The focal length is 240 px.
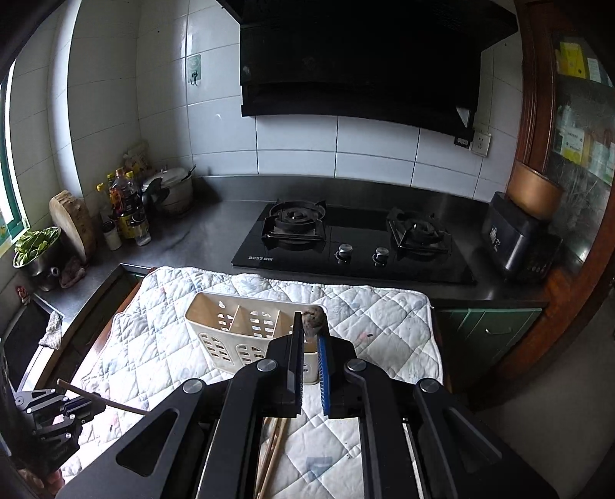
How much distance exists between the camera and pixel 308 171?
947 mm

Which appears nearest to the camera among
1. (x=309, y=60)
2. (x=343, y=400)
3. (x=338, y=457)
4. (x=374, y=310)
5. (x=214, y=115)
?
(x=343, y=400)

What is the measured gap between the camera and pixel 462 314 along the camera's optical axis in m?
0.578

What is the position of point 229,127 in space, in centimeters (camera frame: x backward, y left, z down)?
(-85.7, 32.8, -57.3)

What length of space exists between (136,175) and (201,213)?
1.358 feet

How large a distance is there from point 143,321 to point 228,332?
32.8cm

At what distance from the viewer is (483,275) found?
0.625 m

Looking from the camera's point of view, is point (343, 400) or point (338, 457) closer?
point (343, 400)

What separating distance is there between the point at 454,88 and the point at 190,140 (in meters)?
1.127

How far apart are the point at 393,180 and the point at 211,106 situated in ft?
2.786

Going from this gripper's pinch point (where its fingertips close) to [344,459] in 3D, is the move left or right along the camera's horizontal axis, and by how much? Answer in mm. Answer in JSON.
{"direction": "right", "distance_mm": 55}

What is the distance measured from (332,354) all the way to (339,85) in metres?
0.874

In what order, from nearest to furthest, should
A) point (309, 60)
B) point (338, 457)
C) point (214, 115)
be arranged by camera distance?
point (338, 457), point (309, 60), point (214, 115)

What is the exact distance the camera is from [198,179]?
988mm

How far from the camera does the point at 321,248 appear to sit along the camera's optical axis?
0.728 meters

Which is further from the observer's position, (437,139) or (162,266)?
(437,139)

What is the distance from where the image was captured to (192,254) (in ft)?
2.298

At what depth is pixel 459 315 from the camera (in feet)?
1.906

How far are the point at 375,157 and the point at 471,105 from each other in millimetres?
479

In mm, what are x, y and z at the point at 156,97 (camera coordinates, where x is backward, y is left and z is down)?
(-758, 721, -789)

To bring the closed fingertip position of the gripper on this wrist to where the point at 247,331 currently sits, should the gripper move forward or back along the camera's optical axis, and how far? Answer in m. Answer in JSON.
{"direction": "forward", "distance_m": 0.236}

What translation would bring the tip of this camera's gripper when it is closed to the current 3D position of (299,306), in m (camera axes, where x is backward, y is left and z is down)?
(-0.197, 0.011, 0.027)

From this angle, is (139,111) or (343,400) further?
(139,111)

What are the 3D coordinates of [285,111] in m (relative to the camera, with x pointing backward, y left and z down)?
(-0.743, 0.078, -0.552)

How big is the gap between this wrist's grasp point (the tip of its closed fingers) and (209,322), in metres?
0.277

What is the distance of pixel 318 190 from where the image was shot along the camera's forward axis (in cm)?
96.8

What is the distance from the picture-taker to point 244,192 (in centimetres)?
101.2
